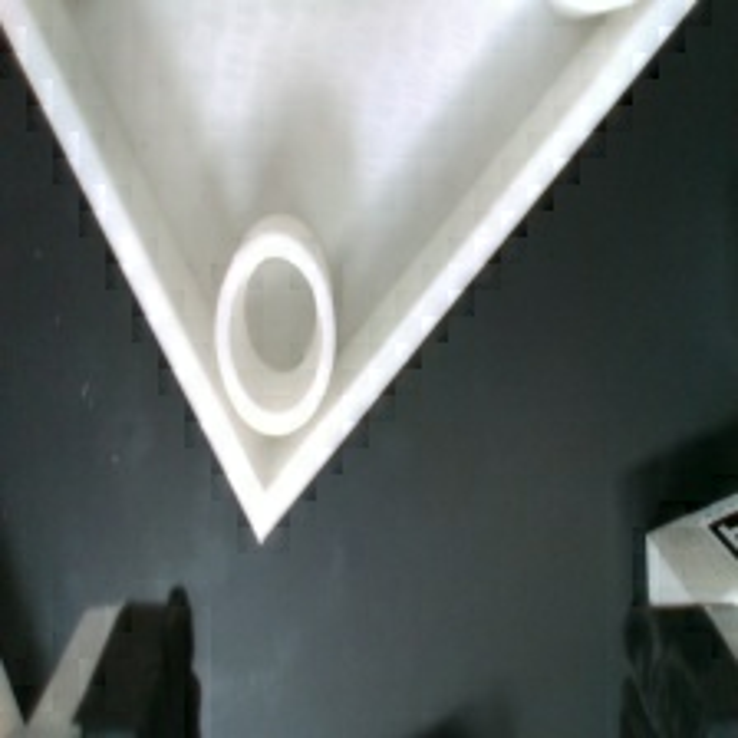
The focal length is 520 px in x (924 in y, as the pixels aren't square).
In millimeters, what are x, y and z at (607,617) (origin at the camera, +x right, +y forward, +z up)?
(92, 206, -56)

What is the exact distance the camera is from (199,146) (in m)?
0.159

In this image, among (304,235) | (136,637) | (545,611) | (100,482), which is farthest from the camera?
(545,611)

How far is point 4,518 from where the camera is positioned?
0.566ft

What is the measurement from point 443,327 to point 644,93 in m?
0.080

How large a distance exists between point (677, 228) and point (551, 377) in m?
0.052

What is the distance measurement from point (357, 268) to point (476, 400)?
51mm

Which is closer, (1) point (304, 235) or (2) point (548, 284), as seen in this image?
(1) point (304, 235)

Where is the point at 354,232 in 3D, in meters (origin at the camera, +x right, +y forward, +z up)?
(-0.006, 0.168, 0.024)

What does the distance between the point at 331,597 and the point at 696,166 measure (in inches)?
6.09

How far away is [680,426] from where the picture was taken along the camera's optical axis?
7.72 inches

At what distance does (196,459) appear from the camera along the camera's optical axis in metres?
0.177

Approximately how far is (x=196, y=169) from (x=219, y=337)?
37mm

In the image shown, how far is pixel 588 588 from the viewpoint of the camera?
20.2 cm

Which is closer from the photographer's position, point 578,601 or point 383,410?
point 383,410

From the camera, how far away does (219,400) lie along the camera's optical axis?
0.471 feet

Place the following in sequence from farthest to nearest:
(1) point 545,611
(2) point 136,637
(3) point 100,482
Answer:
(1) point 545,611
(3) point 100,482
(2) point 136,637

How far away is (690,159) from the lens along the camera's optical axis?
0.592 ft

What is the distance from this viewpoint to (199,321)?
152mm

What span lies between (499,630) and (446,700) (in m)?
0.026

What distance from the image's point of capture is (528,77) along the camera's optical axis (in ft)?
0.546

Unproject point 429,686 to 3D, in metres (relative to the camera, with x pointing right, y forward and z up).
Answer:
(0.021, 0.201, -0.070)

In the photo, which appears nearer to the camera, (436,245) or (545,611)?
(436,245)
